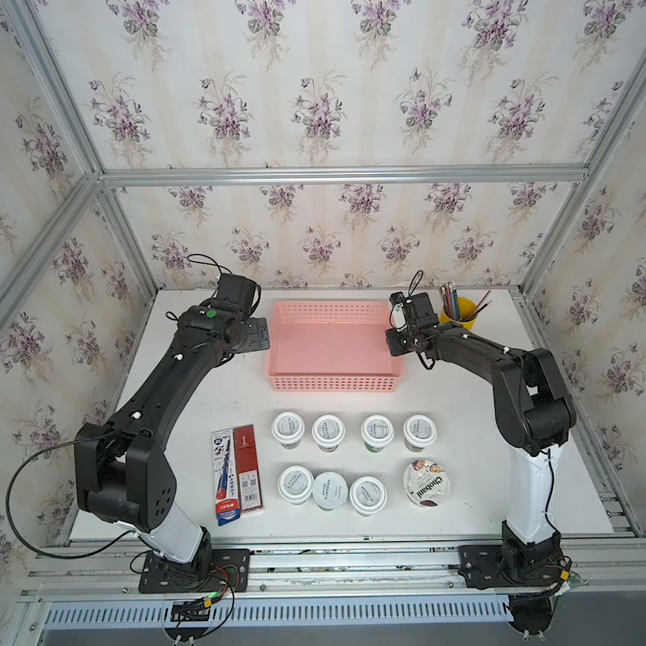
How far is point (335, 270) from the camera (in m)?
1.22
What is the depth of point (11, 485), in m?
0.39
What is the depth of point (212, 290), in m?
1.25
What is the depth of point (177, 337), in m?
0.56
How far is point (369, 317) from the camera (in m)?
1.13
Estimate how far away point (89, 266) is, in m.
0.95
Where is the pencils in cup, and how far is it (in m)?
(445, 289), 0.994 m
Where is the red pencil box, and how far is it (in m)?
(248, 470), 0.860 m
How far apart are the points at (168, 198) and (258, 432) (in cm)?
64.0
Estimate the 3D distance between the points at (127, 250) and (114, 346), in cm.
27.4
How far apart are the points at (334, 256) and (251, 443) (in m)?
0.59
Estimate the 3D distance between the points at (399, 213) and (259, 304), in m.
0.55
